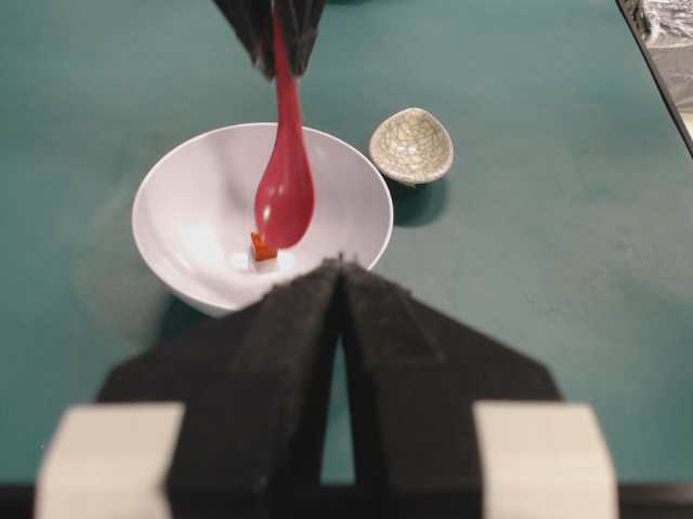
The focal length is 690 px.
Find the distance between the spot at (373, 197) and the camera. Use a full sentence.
Seen from the camera, the spot at (373, 197) lies at a depth of 32.8 cm.
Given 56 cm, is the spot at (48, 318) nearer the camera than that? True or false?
True
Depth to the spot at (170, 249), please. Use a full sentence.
From the look of it, the spot at (170, 249) is 31.7 cm from the camera.
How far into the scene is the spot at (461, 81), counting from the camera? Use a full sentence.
The picture puts the spot at (461, 81) at a depth of 48.8 cm.
